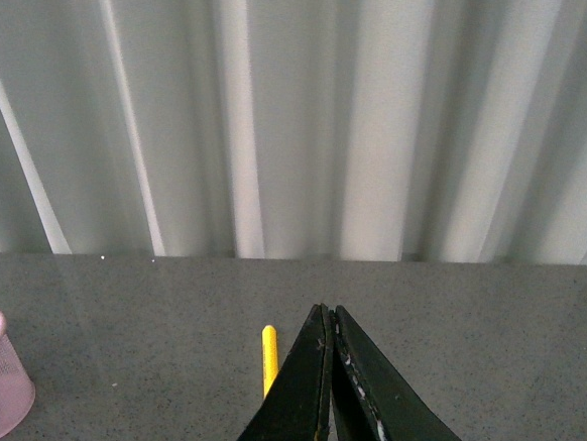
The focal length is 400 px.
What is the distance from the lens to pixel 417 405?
0.07m

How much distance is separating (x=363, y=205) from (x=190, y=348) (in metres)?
0.30

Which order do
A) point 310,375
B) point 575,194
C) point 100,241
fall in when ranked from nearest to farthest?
point 310,375 → point 575,194 → point 100,241

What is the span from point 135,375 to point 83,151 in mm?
326

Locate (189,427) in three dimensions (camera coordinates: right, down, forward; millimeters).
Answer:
(-98, 194, 369)

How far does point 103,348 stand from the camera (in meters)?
0.45

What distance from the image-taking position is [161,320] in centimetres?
49.6

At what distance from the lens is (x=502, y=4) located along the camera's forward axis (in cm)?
45.0

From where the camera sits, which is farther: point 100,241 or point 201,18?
point 100,241

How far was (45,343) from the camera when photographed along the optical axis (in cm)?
46.0

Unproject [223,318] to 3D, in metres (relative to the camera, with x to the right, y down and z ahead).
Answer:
(-0.088, 0.123, 0.501)

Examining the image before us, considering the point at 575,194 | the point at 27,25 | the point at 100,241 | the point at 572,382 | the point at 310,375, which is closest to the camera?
the point at 310,375

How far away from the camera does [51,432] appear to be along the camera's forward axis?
36.4cm

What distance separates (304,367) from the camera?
0.243ft

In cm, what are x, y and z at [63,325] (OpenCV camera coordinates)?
(-28.6, 13.0, 48.7)

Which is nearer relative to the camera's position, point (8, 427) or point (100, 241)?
point (8, 427)

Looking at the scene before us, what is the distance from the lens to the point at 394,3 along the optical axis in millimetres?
434

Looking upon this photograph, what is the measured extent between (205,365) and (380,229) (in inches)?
12.02

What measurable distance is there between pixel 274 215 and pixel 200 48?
0.24m

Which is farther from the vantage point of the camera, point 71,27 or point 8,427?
point 71,27

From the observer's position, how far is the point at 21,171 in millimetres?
596

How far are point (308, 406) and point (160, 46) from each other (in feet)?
1.66
